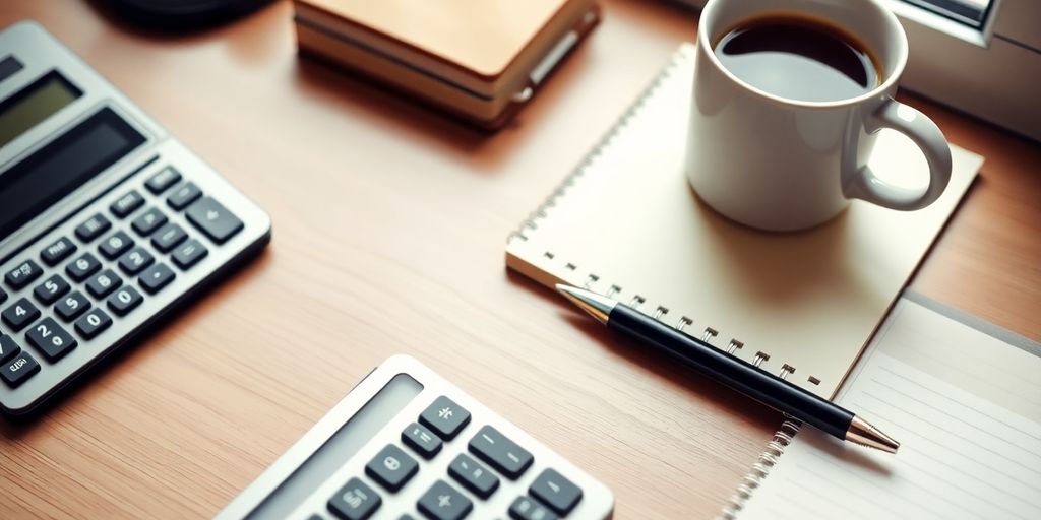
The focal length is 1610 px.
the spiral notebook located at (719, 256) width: 0.15 m
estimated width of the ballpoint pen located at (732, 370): 0.01 m
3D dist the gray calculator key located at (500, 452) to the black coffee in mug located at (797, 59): 0.20 m
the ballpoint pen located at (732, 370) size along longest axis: 0.14 m
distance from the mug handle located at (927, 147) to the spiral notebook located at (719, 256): 0.10 m
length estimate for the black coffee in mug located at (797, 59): 0.07 m
